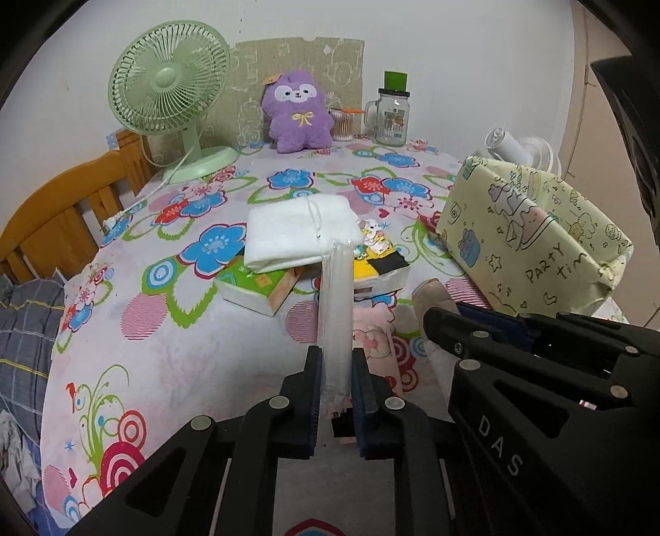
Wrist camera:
Query: Can you tell how far pixel <279, 338> is from the camera?
1) 7.0 inches
2) 4.1 inches
3) 20.4 inches
4) 11.9 inches
Result: 1
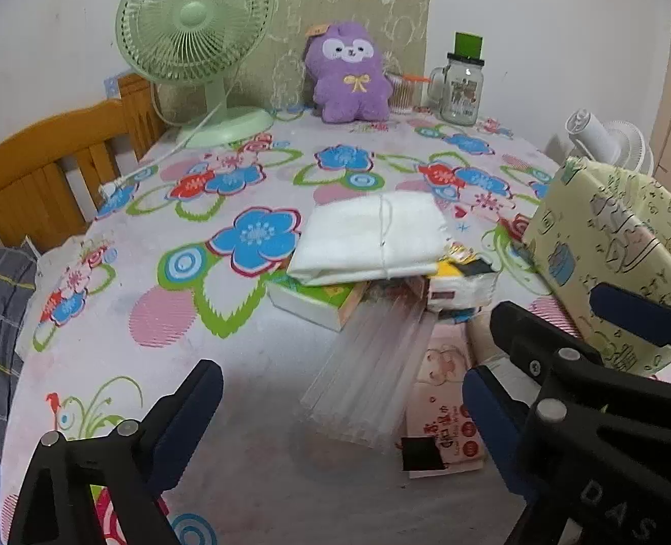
Query: Can you tell how far pixel <440, 200> is from the camera?
1) 2.6 inches
2) 12.2 inches
3) 26.3 inches
4) 5.7 inches
Result: 2
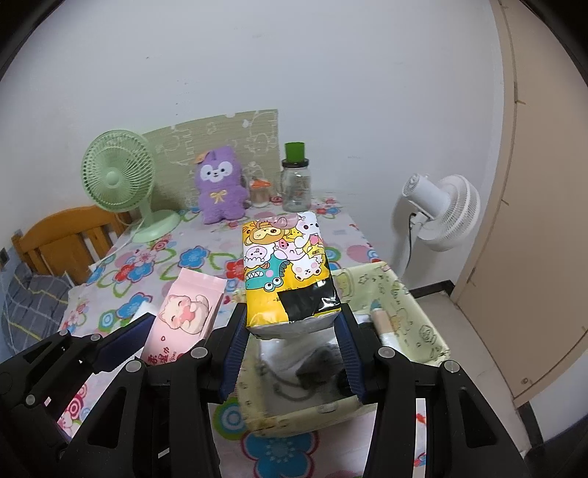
Query: Can you tell how far pixel <484, 202> is from the camera?
1) 12.1 inches
2) 33.1 inches
3) 20.0 inches
4) 54.8 inches
Result: 2
